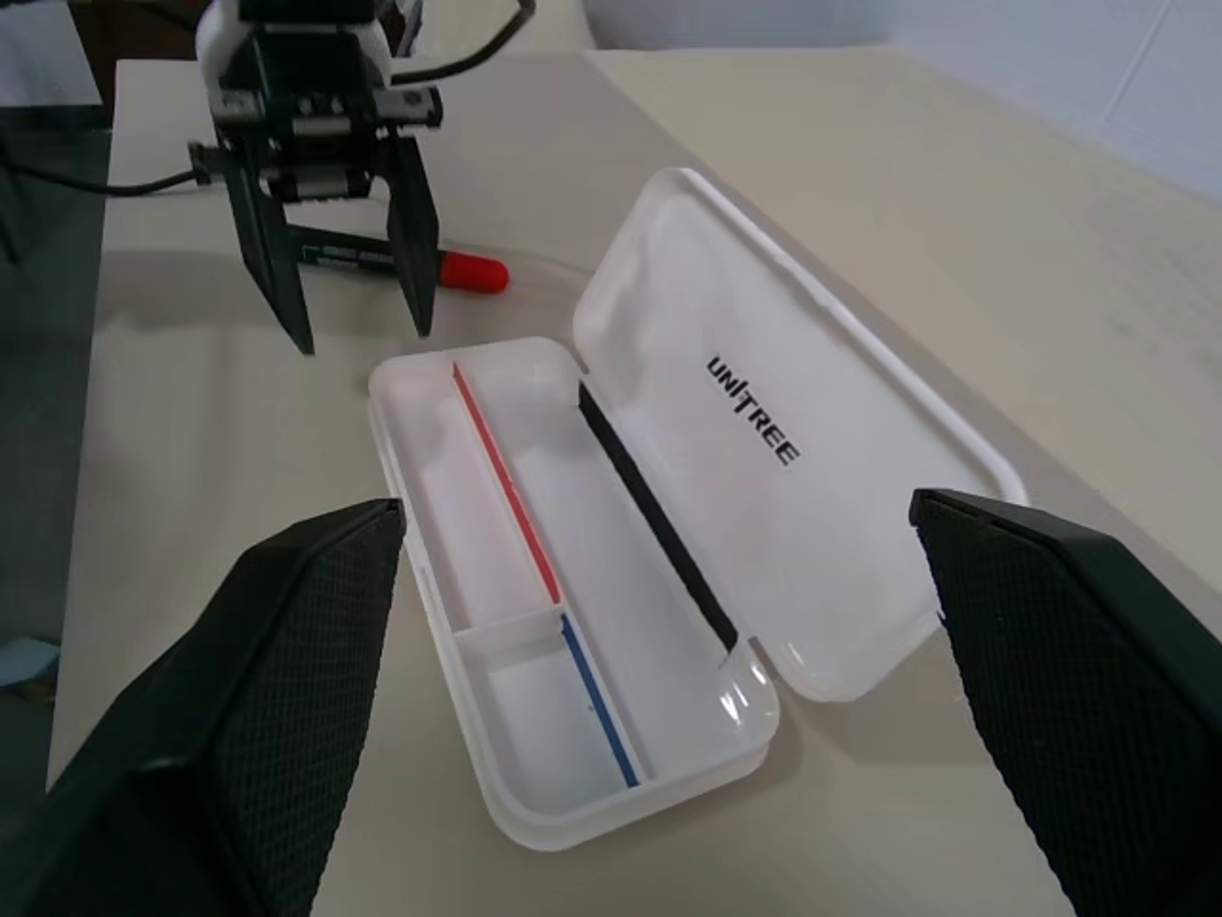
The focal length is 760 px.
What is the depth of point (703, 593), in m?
0.26
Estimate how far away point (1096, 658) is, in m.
0.07
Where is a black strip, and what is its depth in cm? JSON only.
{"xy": [592, 411], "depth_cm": 31.8}
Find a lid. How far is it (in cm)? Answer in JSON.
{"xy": [783, 438], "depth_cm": 25.0}
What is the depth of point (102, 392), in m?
0.31
